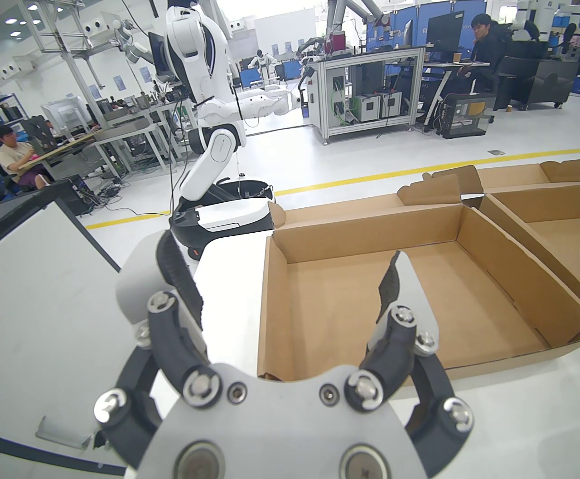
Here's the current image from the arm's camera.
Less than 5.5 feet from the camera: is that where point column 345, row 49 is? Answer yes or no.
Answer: No
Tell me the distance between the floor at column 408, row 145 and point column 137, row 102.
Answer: 12.6 feet
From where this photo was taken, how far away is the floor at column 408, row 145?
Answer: 7.7 feet
